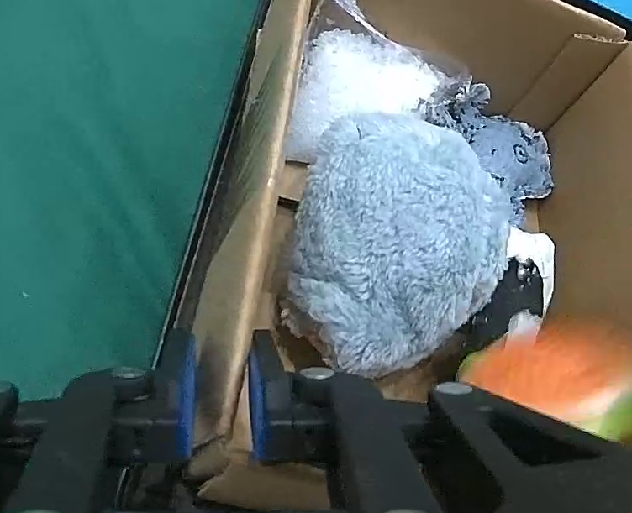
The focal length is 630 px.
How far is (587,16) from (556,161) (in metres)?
0.076

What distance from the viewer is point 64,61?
279mm

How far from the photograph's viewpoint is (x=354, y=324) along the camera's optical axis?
7.56 inches

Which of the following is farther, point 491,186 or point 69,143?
point 69,143

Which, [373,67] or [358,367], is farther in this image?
[373,67]

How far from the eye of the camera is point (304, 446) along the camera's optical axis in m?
0.100

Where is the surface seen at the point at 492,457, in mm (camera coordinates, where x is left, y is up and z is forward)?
(-23, -26, 75)

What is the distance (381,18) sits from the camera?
256mm

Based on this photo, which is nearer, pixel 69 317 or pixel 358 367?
pixel 358 367

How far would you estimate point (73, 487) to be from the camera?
0.065 meters

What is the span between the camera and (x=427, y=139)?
0.672 feet

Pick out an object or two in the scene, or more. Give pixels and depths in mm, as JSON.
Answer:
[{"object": "cardboard box", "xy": [626, 174], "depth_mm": 239}, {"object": "light blue plush", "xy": [391, 241], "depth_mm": 194}]

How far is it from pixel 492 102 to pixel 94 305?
207 mm

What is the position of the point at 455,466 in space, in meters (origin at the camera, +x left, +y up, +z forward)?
(-0.020, -0.030, 0.084)

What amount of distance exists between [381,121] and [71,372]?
0.148m

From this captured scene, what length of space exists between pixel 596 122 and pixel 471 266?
0.127 meters

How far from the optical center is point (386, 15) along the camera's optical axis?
0.255m

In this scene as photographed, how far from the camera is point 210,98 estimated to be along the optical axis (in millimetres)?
295
